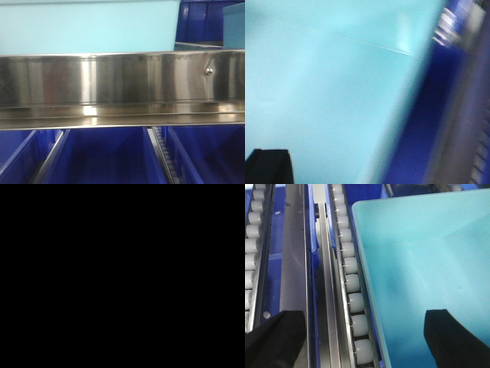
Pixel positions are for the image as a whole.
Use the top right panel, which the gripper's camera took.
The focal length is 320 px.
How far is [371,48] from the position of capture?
1.169 ft

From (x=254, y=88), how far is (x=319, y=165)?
112 millimetres

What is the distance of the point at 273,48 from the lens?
14.61 inches

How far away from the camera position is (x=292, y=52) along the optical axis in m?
0.362

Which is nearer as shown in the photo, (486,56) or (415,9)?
(415,9)

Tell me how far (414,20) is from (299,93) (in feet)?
0.461

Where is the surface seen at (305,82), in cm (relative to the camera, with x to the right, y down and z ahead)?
(-6.5, -1.0, 34.2)

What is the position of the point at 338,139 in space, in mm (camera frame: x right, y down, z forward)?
(-27, 45, 312)

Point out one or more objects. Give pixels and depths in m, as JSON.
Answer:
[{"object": "pale blue bin", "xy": [287, 52], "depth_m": 0.364}]

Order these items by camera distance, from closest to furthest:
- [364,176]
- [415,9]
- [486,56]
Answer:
[364,176]
[415,9]
[486,56]

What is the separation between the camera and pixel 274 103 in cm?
33.6

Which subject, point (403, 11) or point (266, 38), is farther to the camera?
point (266, 38)

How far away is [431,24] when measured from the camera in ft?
0.890

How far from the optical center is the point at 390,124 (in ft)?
0.741

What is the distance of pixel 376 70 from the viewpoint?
0.344 m

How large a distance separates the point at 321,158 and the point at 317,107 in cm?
5.3

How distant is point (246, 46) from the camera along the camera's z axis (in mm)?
377

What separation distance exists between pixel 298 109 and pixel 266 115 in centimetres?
3.1
